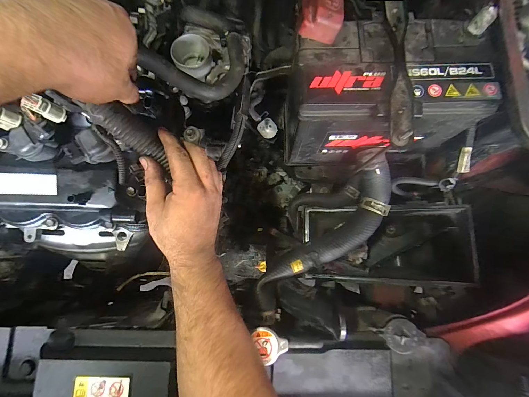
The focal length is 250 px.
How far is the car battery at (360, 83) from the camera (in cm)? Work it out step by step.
Edges: (285, 104), (499, 83)
Actual span ≈ 31.9 cm
Span in the image = √((499 - 285)² + (104 - 83)²) = 215 px
Depth = focal length × actual span / span in the image = 250 × 31.9 / 215 = 37.1 cm
